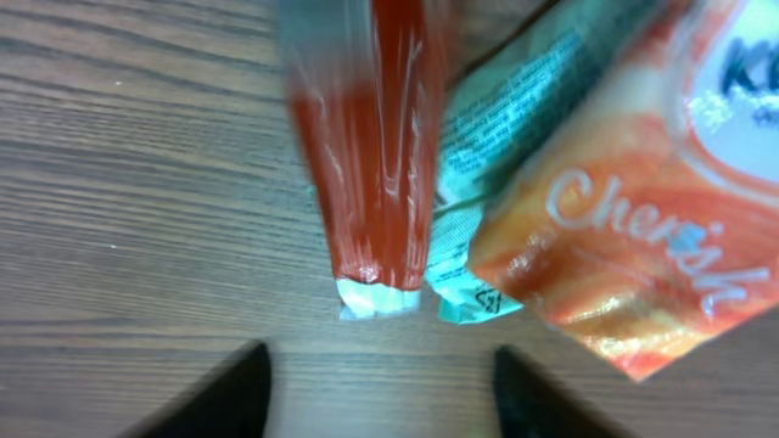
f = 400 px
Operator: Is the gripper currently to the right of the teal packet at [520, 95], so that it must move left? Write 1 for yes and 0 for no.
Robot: 0
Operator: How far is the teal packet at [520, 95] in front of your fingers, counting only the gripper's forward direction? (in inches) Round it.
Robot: approximately 1 in
